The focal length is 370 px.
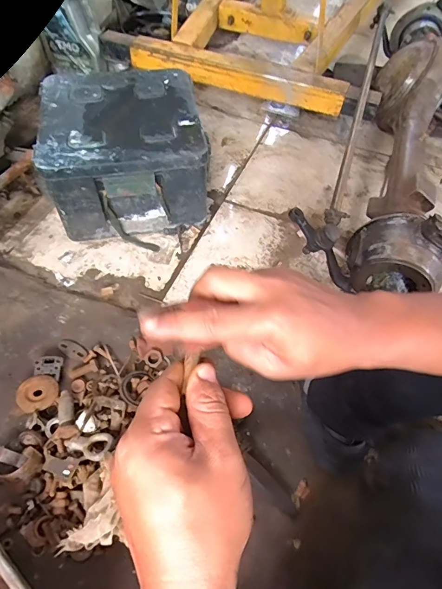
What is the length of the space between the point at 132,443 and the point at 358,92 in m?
1.106

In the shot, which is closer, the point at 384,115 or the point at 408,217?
the point at 408,217

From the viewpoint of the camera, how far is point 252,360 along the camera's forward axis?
0.262 metres

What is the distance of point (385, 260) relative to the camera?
675 mm

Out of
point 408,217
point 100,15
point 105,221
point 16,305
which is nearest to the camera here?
point 408,217

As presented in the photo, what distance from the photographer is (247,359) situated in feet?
0.860

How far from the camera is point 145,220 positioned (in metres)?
0.924

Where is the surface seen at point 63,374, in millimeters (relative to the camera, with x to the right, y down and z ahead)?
(-301, 154, 713)

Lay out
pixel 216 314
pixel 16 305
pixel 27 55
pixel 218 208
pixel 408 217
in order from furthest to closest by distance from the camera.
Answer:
pixel 27 55 → pixel 218 208 → pixel 16 305 → pixel 408 217 → pixel 216 314

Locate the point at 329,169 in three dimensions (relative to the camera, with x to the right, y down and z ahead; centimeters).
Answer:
(31.8, -36.7, 108.7)

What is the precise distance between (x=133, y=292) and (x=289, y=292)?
648mm

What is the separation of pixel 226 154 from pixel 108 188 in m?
0.439

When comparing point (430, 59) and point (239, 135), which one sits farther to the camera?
point (239, 135)

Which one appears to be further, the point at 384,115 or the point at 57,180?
the point at 384,115

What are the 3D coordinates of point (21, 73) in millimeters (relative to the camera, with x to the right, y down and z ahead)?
(-619, -685, 1153)

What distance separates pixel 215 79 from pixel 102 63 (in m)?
0.366

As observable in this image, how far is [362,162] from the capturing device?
1113 millimetres

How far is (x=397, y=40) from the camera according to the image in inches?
48.90

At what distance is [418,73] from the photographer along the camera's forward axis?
0.964 metres

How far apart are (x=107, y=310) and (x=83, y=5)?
2.927 feet

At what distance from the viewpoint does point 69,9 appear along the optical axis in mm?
1042

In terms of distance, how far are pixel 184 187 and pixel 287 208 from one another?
0.296 meters

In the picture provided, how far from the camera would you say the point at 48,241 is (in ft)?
2.980
